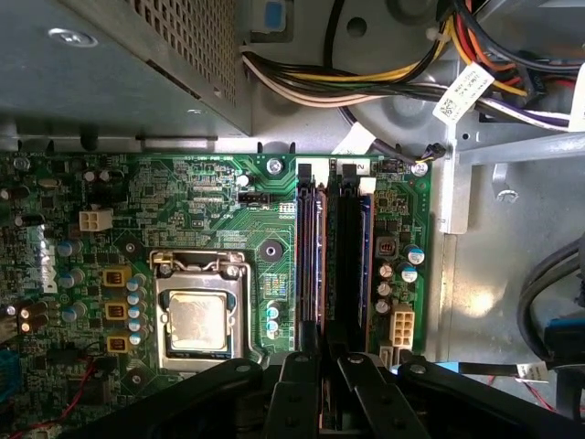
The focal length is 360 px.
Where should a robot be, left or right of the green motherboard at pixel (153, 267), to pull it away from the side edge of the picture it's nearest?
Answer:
right
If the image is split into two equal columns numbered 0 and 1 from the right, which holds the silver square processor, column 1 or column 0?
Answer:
column 1
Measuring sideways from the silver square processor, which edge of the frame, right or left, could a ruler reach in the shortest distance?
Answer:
left
